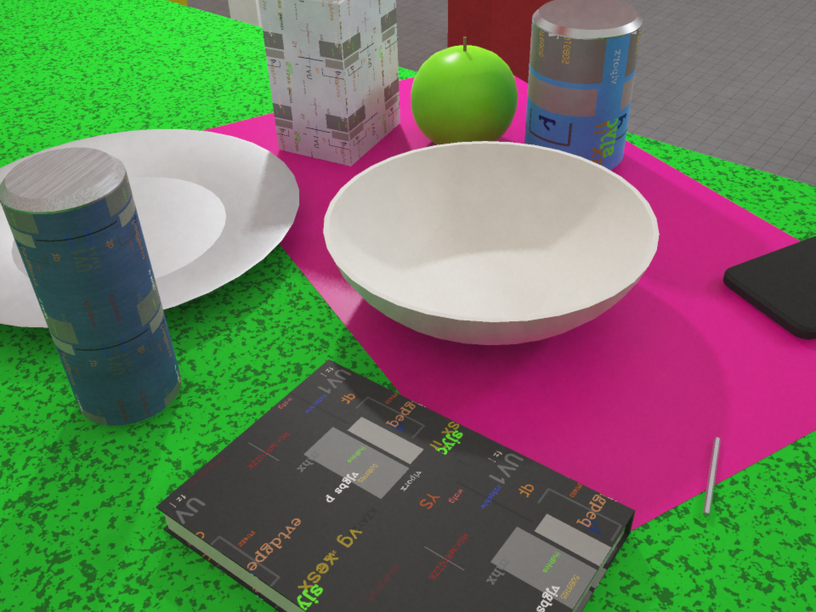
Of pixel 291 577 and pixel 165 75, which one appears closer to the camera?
pixel 291 577

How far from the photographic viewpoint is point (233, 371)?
454 millimetres

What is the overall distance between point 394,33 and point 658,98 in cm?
194.4

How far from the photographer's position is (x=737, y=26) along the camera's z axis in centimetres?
282.2

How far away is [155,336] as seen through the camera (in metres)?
0.404

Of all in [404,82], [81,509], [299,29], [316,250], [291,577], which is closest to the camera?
[291,577]

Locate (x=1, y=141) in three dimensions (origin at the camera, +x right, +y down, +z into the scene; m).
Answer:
(-0.333, -0.135, 0.682)

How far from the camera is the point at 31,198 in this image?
0.341m

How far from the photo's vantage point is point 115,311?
378 mm

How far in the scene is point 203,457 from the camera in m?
0.406

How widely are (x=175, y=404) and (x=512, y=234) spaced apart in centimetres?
23.8

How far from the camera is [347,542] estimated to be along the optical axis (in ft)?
1.131

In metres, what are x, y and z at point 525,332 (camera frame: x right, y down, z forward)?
(0.058, 0.013, 0.411)

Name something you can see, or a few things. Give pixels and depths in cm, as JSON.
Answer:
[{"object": "bowl", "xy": [490, 240], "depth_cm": 53.9}, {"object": "book", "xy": [392, 511], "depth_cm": 35.7}]

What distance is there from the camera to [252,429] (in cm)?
39.7

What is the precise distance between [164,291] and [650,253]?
0.278 metres

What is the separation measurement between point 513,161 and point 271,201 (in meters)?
0.166

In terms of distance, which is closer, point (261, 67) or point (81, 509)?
point (81, 509)
